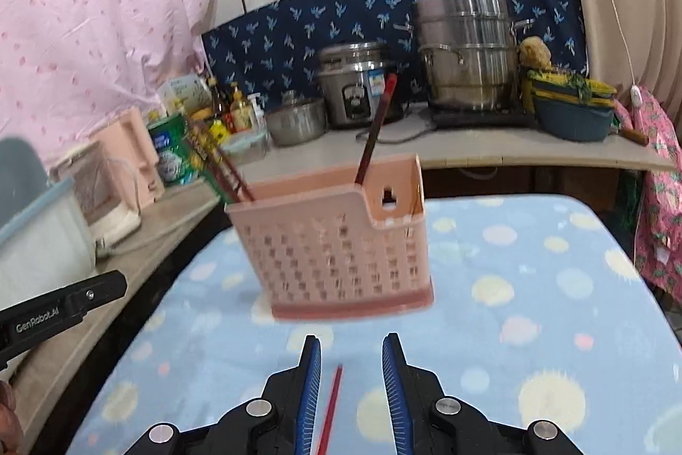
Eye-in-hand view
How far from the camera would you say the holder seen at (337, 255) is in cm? Roughly 30.0 centimetres
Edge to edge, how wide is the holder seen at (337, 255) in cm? Roughly 17.7 centimetres
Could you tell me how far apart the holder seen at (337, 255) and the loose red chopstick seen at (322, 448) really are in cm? Roughly 17.1 centimetres
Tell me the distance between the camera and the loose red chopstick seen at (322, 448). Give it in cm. Roughly 22.8 centimetres
